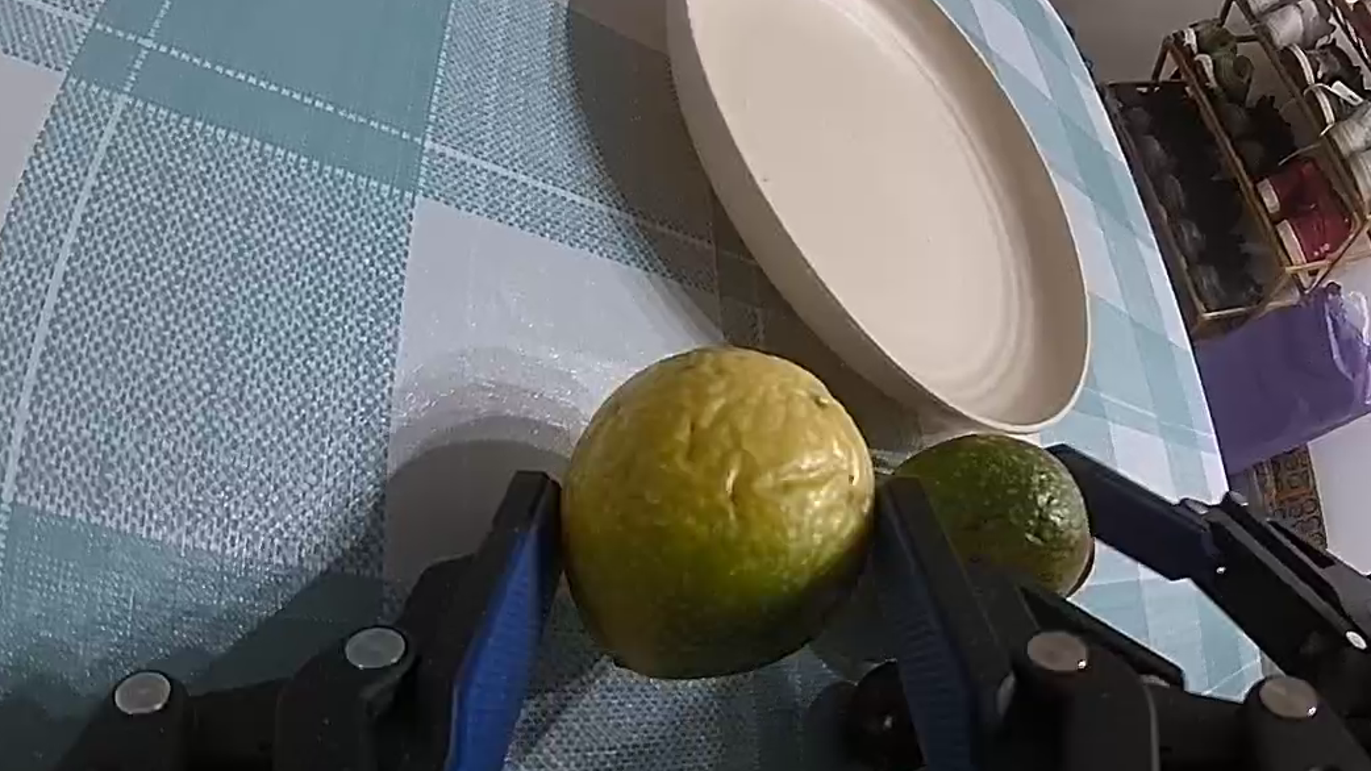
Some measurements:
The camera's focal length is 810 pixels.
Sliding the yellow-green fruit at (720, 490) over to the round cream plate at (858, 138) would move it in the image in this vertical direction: up.
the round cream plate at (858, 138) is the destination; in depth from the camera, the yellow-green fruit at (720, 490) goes farther
